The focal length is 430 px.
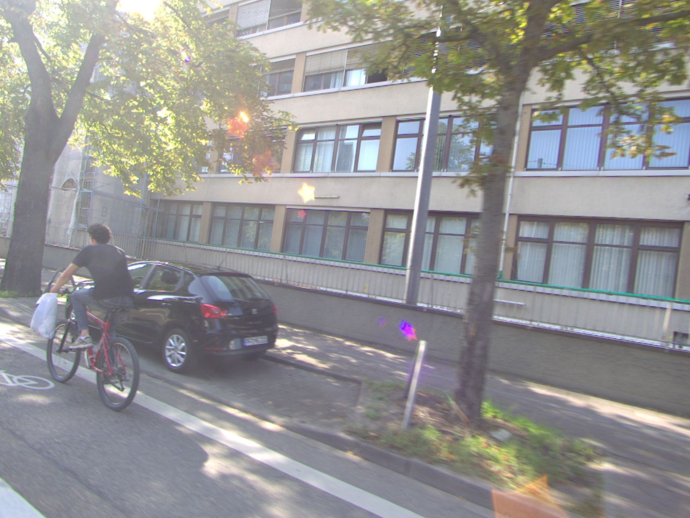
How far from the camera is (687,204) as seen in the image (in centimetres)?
1402

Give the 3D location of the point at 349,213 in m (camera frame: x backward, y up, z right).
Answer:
(-20.90, 2.12, 0.19)

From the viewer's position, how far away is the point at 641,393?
6891 millimetres

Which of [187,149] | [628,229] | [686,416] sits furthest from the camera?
[628,229]

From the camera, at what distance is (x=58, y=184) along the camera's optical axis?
2609cm

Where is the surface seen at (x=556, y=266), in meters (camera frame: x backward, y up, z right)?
(-16.30, -0.28, 8.03)

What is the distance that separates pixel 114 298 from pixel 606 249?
1642 cm

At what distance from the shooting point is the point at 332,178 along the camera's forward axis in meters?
21.3

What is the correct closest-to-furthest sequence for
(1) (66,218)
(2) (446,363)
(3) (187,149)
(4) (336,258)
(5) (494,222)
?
(5) (494,222)
(2) (446,363)
(3) (187,149)
(4) (336,258)
(1) (66,218)

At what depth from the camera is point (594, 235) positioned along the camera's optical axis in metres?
15.5

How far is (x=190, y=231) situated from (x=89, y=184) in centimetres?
707

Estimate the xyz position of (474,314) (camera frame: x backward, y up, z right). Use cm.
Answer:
(-447, -55, 135)

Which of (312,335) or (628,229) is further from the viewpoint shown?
(628,229)

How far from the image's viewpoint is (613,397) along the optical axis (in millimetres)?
7064

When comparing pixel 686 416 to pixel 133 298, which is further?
pixel 686 416

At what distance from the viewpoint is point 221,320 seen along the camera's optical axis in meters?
5.62

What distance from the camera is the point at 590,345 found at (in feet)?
23.9

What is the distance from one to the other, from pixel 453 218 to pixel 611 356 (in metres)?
11.9

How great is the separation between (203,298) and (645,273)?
15357mm

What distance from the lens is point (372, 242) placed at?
19920mm

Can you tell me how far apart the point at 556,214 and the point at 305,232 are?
11862 millimetres

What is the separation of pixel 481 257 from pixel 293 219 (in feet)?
63.0

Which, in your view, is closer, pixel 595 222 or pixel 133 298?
pixel 133 298
